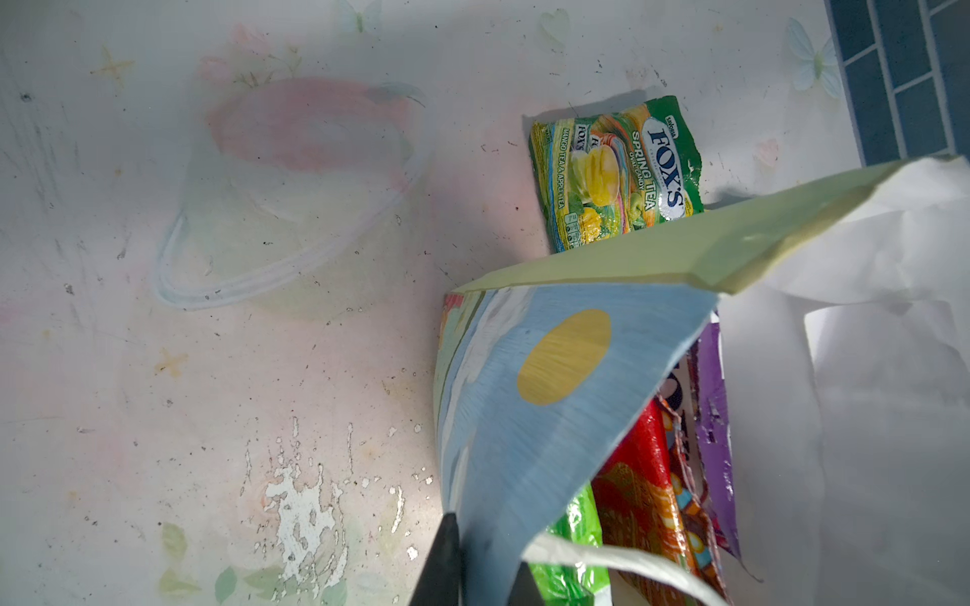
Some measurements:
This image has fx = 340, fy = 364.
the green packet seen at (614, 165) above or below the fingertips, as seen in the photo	above
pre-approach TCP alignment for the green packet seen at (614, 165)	right by 5 inches, up by 3 inches
